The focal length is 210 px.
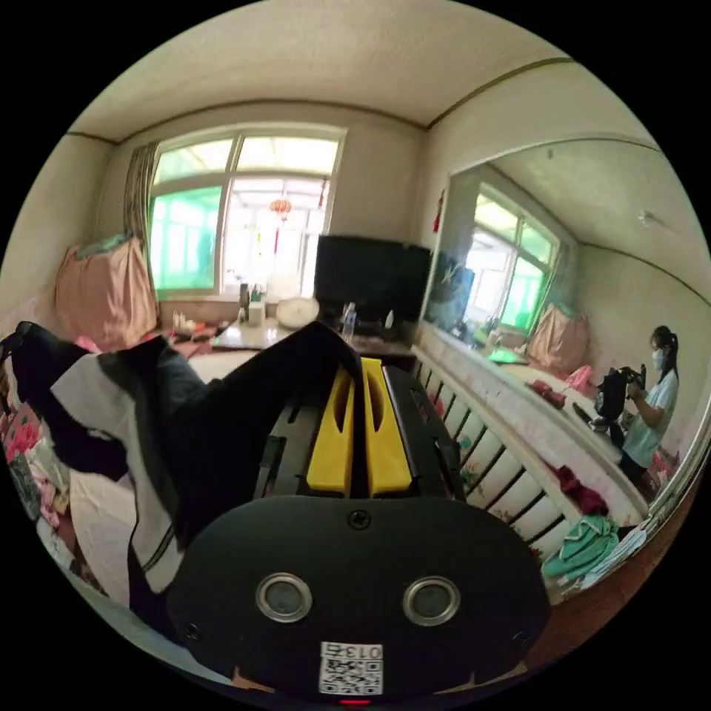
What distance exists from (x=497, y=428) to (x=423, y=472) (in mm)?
927

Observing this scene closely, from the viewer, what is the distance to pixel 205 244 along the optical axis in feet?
4.47

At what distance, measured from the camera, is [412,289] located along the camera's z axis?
138.1 centimetres

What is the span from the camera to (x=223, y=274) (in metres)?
1.52

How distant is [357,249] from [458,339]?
2.982 feet

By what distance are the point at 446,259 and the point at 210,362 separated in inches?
57.72

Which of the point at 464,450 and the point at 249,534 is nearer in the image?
the point at 249,534

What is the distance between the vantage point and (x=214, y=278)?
148.2 cm

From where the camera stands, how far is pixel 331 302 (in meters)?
1.59

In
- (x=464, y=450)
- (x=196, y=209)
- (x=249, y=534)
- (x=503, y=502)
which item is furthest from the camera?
(x=196, y=209)

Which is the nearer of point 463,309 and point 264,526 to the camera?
point 264,526

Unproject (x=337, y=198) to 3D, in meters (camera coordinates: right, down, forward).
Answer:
(-0.151, -1.247, 1.306)

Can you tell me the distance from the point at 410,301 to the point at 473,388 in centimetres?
76.4

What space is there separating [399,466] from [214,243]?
82.42 inches

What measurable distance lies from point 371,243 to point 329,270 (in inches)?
14.47

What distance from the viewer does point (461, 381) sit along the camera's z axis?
104.5cm

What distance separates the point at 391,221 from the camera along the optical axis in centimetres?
140.6

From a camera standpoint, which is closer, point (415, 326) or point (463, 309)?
point (463, 309)

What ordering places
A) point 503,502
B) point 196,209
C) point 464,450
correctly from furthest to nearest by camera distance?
point 196,209
point 464,450
point 503,502

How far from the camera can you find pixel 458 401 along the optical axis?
3.219 ft

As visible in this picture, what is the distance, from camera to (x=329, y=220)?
139.3 cm

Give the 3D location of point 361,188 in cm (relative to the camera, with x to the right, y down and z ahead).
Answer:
(3.1, -132.8, 128.1)

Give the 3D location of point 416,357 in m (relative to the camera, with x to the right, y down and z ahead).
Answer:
(0.404, -0.023, 1.371)
